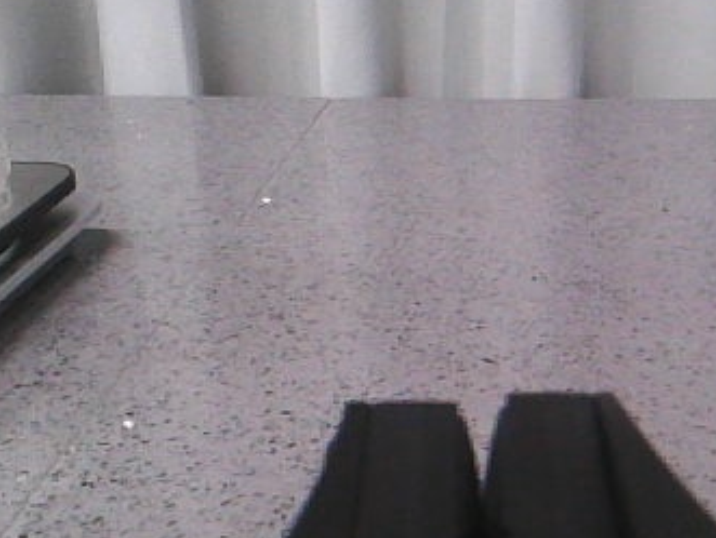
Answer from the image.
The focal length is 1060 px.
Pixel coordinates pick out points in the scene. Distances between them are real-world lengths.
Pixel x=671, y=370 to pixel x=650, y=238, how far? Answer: It's about 4.7 in.
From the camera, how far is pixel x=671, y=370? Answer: Depth: 14.1 in.
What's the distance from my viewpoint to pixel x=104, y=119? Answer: The camera is 26.6 in from pixel x=104, y=119.
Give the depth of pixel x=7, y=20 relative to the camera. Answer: About 29.4 in from the camera.
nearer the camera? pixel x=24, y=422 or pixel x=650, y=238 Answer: Going with pixel x=24, y=422.
